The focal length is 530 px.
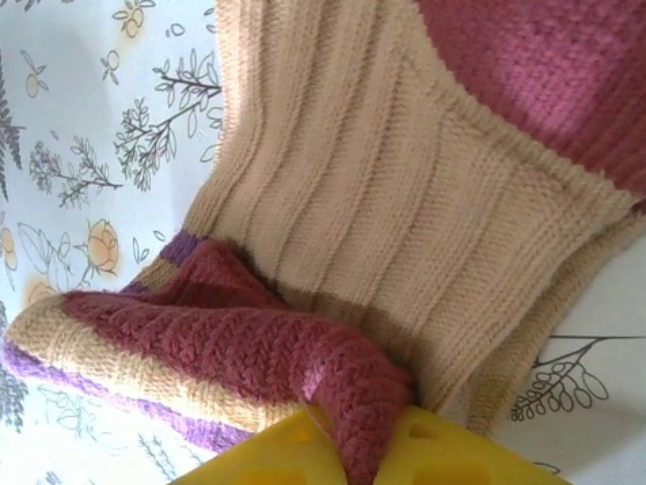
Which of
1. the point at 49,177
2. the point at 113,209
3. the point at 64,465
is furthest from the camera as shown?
the point at 64,465

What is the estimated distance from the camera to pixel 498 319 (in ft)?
0.259

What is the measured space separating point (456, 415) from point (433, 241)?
0.031 meters

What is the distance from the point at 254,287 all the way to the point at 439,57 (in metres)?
0.057

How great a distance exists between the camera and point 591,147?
2.51 inches

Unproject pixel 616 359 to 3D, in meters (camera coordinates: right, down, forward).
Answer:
(0.046, 0.018, 0.081)

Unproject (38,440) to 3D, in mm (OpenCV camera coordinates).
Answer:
(-119, 83, 229)

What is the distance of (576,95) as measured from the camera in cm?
6.1

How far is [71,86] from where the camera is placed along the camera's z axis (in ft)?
0.563

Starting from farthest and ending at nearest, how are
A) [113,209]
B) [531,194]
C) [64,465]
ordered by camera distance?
1. [64,465]
2. [113,209]
3. [531,194]

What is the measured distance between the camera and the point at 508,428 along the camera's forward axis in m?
0.094

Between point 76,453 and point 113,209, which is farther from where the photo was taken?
point 76,453

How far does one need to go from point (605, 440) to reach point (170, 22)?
134mm

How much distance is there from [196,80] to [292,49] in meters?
0.047

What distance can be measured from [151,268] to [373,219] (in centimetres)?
6.2

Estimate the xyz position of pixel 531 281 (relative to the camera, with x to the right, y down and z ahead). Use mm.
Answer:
(30, 6, 76)

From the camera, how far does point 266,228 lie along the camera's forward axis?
0.108 m

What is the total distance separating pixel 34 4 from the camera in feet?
0.587

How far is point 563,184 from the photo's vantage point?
6.9cm

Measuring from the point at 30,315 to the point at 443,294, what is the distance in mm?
73

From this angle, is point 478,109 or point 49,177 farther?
point 49,177

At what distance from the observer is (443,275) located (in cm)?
8.3
